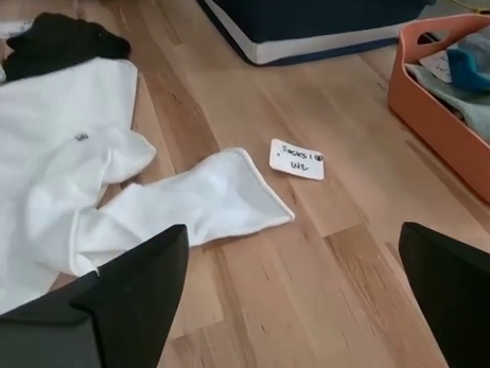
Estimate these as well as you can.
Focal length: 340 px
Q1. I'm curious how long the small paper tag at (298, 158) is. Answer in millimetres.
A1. 51mm

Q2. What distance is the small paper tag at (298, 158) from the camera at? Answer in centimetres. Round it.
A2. 31cm

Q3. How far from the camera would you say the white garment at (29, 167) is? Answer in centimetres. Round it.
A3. 27cm

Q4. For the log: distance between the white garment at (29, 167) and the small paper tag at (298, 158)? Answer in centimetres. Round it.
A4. 22cm

